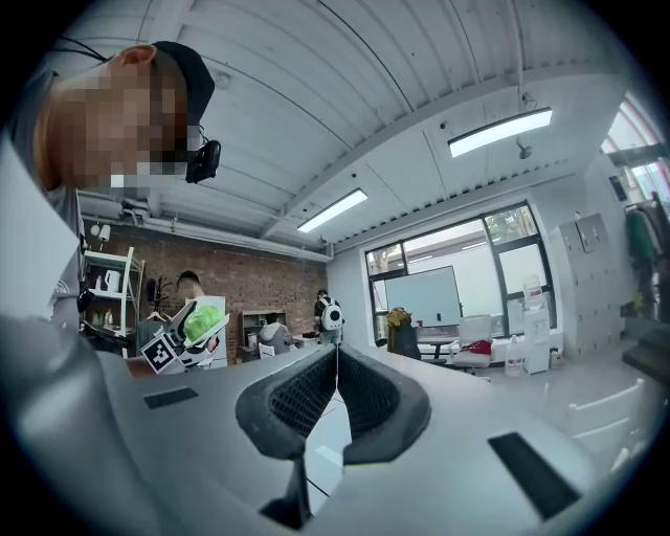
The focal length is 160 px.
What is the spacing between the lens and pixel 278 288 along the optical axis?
317.0cm

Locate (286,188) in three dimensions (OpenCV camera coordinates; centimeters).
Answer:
(-66.8, -105.8, 195.0)

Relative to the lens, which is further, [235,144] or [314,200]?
[314,200]

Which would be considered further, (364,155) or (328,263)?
(328,263)

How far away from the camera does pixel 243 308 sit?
2537 millimetres

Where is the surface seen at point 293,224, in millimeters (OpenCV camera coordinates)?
(-795, -807, 2862)

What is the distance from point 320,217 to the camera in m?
2.09

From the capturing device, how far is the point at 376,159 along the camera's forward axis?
1580mm

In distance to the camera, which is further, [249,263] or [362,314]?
[362,314]

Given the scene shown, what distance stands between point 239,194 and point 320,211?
1.19 meters

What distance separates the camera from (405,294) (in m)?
2.47

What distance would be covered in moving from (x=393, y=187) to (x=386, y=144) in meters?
0.94

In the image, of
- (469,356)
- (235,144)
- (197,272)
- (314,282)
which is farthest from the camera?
(314,282)

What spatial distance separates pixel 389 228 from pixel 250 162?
2606mm

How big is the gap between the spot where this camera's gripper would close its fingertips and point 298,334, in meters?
3.50

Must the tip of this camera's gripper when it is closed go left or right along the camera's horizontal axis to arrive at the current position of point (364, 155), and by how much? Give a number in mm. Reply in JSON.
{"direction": "right", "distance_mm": 285}

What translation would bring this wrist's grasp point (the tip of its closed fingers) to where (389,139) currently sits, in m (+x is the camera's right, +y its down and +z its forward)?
(0.489, -1.192, 1.036)

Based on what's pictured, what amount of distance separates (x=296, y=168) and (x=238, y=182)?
2.615 ft

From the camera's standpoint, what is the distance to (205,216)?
2188 mm

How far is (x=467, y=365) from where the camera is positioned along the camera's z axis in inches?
51.62

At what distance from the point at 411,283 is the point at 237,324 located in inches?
119.20

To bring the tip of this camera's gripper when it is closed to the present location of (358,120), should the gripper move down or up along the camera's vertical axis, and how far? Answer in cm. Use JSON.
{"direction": "up", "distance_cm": 138.8}

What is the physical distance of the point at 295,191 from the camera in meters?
2.02

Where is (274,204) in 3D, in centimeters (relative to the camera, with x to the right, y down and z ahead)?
(-93.9, -96.6, 224.8)

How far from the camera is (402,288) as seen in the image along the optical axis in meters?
2.52

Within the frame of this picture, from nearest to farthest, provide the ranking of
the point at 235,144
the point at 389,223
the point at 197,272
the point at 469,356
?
1. the point at 235,144
2. the point at 469,356
3. the point at 197,272
4. the point at 389,223

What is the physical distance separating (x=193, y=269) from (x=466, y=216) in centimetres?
471.0
